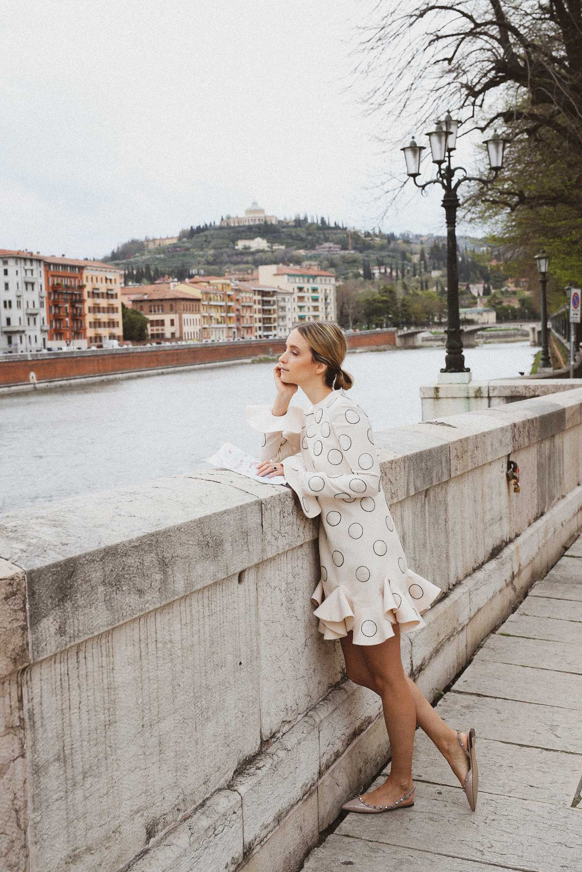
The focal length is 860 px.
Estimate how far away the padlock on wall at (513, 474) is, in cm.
439.8
